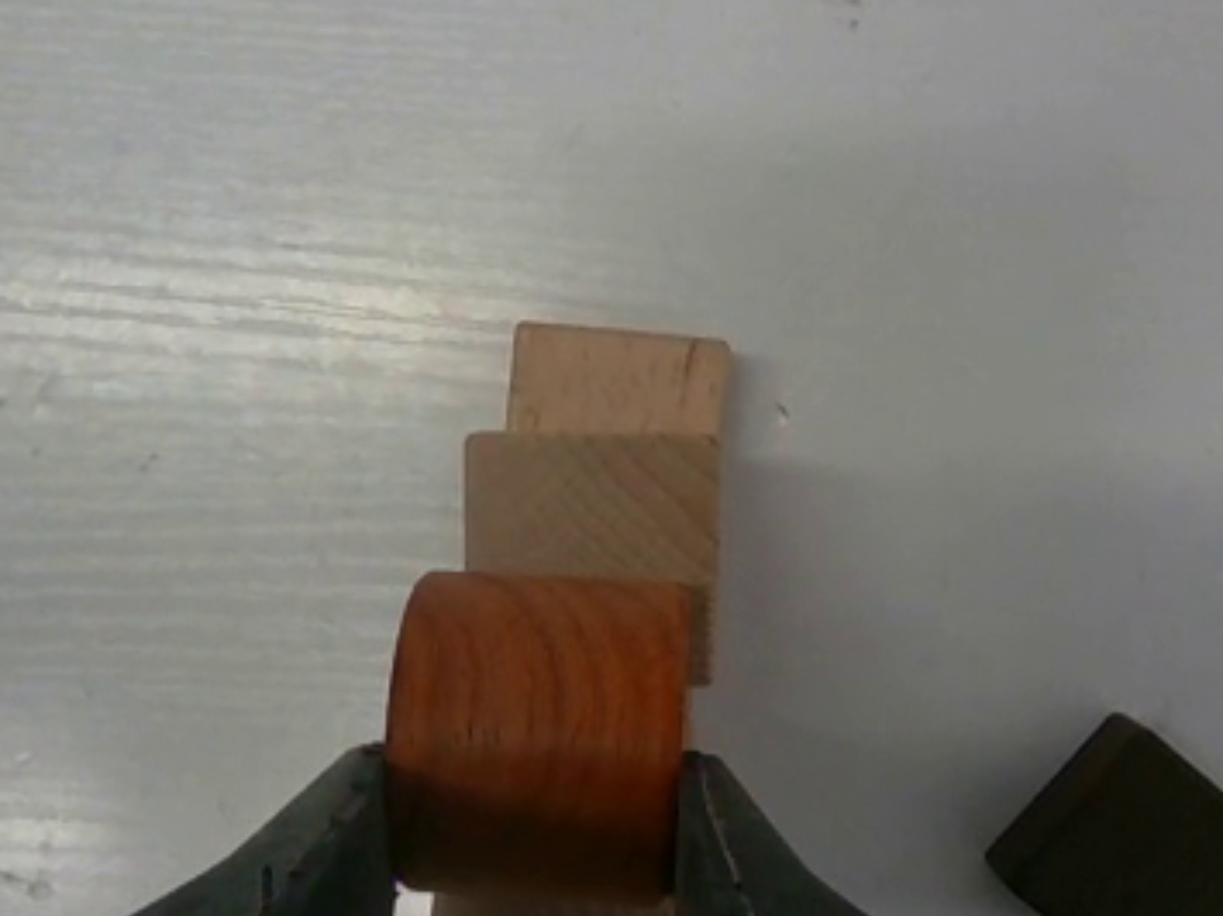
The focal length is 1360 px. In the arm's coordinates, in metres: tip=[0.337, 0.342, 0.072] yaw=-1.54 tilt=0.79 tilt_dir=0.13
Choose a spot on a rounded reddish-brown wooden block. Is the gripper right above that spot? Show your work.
Rounded reddish-brown wooden block: pixel (535, 704)
Spot straight below the gripper: (533, 788)
Offset right in the picture ≈ 0.001 m
Offset up in the picture ≈ 0.010 m
Picture right, in the arm's axes = (cos(yaw), sin(yaw)) = (cos(-1.54), sin(-1.54)) = (0.031, -1.000)
Picture up, in the arm's axes = (-sin(yaw), cos(yaw)) = (1.000, 0.031)
Move = offset right · picture right + offset up · picture up = 0.001 · (0.031, -1.000) + 0.010 · (1.000, 0.031) = (0.010, -0.001) m
Target = tip + move = (0.337, 0.342) + (0.010, -0.001) = (0.347, 0.341) m
Length of the move = √(0.010² + (-0.001)²) = 0.010 m
Lined up (within 0.02 m)? 0.010 < 0.02, so yes
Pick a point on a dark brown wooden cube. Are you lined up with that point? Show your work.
Dark brown wooden cube: pixel (1131, 852)
Spot straight below the gripper: (533, 788)
Offset right in the picture ≈ 0.078 m
Offset up in the picture ≈ -0.018 m
Picture right, in the arm's axes = (cos(yaw), sin(yaw)) = (cos(-1.54), sin(-1.54)) = (0.031, -1.000)
Picture up, in the arm's axes = (-sin(yaw), cos(yaw)) = (1.000, 0.031)
Move = offset right · picture right + offset up · picture up = 0.078 · (0.031, -1.000) + (-0.018) · (1.000, 0.031) = (-0.016, -0.079) m
Target = tip + move = (0.337, 0.342) + (-0.016, -0.079) = (0.321, 0.263) m
Length of the move = √((-0.016)² + (-0.079)²) = 0.081 m
Lined up (within 0.02 m)? 0.081 ≥ 0.02, so no
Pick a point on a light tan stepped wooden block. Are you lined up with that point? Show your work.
Light tan stepped wooden block: pixel (611, 507)
Spot straight below the gripper: (533, 788)
Offset right in the picture ≈ 0.008 m
Offset up in the picture ≈ 0.031 m
Picture right, in the arm's axes = (cos(yaw), sin(yaw)) = (cos(-1.54), sin(-1.54)) = (0.031, -1.000)
Picture up, in the arm's axes = (-sin(yaw), cos(yaw)) = (1.000, 0.031)
Move = offset right · picture right + offset up · picture up = 0.008 · (0.031, -1.000) + 0.031 · (1.000, 0.031) = (0.031, -0.007) m
Target = tip + move = (0.337, 0.342) + (0.031, -0.007) = (0.368, 0.335) m
Length of the move = √(0.031² + (-0.007)²) = 0.032 m
Lined up (within 0.02 m)? 0.032 ≥ 0.02, so no
